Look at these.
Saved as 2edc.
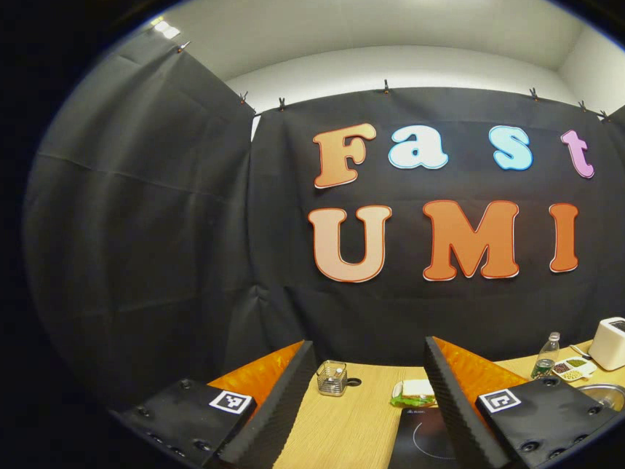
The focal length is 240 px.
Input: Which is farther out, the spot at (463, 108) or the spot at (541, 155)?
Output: the spot at (463, 108)
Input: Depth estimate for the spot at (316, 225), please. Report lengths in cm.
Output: 85.3 cm
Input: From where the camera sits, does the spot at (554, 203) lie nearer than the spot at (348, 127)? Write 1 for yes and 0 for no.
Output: 1
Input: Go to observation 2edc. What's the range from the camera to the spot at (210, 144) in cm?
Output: 76.4 cm
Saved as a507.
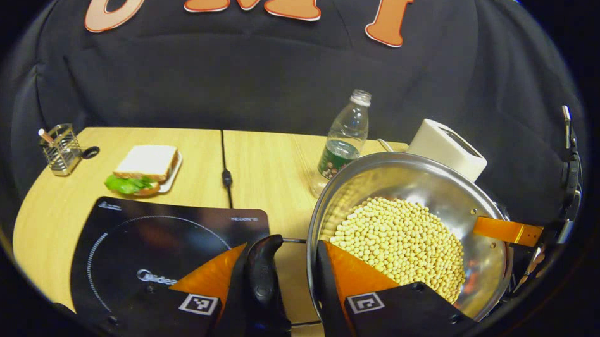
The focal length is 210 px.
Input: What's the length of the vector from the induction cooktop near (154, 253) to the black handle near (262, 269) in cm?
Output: 14.0 cm
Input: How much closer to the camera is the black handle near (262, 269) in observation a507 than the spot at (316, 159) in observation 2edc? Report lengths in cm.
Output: 78.9 cm
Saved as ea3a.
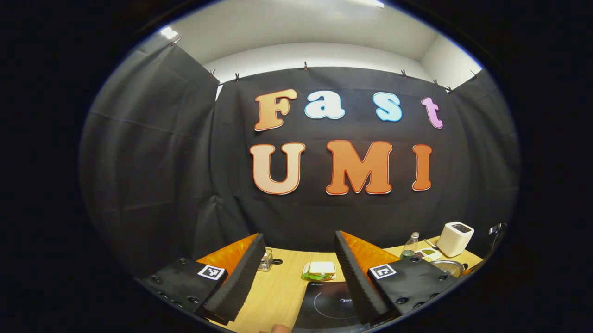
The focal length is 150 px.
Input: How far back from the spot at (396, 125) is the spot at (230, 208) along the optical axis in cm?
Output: 12.8 cm
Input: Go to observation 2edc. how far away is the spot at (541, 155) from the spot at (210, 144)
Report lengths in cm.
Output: 126.8 cm
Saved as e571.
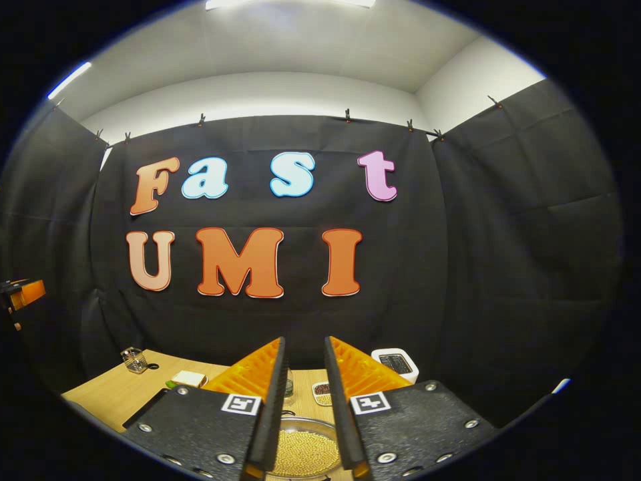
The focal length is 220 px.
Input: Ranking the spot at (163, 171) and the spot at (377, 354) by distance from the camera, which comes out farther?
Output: the spot at (163, 171)
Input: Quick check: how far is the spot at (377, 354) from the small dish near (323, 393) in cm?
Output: 22.5 cm
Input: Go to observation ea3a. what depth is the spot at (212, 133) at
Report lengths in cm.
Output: 79.5 cm
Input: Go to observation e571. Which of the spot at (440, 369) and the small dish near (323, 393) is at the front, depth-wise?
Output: the small dish near (323, 393)
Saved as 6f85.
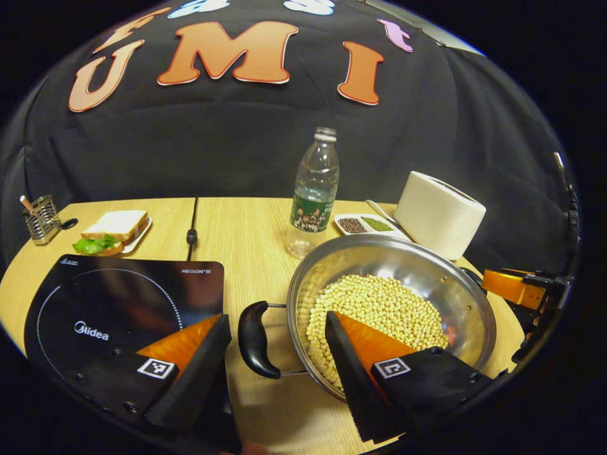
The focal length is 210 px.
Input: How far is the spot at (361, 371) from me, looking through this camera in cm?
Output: 7.0 cm
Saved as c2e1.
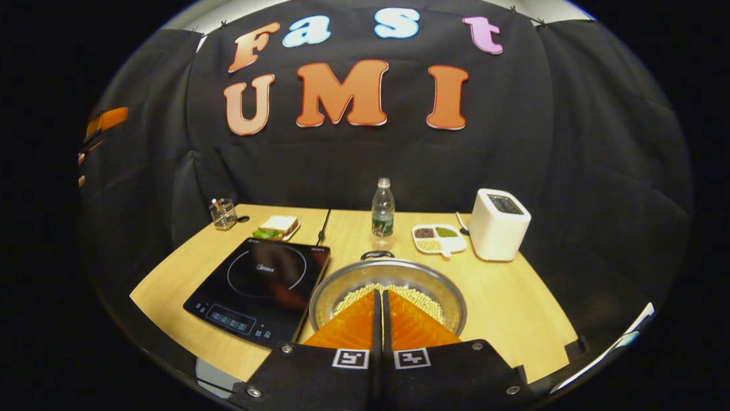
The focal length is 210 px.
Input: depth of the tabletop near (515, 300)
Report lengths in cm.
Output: 31.8 cm
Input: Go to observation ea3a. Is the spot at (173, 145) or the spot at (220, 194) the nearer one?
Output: the spot at (173, 145)
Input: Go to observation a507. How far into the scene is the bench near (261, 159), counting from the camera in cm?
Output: 41.1 cm
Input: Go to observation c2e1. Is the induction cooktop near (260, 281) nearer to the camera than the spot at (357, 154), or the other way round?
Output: the induction cooktop near (260, 281)
